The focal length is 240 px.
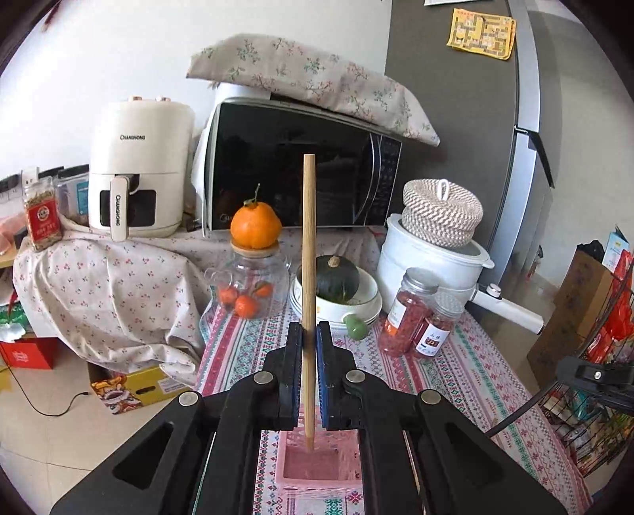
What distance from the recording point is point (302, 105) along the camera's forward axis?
1.286 feet

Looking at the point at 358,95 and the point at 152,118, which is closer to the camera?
the point at 152,118

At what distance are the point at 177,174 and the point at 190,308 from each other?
280 millimetres

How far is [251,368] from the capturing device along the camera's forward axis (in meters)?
0.32

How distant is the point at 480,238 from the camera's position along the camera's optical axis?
550 millimetres

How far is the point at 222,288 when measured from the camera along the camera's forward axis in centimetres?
41.6

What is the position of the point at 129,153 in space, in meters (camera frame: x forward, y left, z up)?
(0.321, 0.335, 0.212)

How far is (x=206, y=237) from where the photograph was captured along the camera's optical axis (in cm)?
47.6

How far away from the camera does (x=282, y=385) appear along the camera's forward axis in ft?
0.26

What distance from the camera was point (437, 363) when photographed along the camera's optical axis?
37.5cm

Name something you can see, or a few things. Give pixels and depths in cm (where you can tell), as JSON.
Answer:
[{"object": "bowl", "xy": [337, 311], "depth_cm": 37.4}, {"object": "glass jar", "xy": [254, 285]}, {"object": "fridge", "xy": [476, 119], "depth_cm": 47.6}, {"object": "white air fryer", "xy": [139, 170], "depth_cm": 34.8}, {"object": "pink square holder", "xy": [317, 466], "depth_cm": 20.4}, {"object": "white pot", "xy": [428, 262], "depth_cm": 38.4}]

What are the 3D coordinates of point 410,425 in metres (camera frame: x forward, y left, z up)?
(0.062, -0.033, -0.052)

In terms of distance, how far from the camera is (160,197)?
40.5 centimetres

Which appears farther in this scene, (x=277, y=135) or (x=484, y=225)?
(x=484, y=225)

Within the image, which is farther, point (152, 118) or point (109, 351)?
point (109, 351)

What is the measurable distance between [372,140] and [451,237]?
0.972ft

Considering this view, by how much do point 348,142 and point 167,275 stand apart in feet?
1.52

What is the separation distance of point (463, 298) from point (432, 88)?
683mm
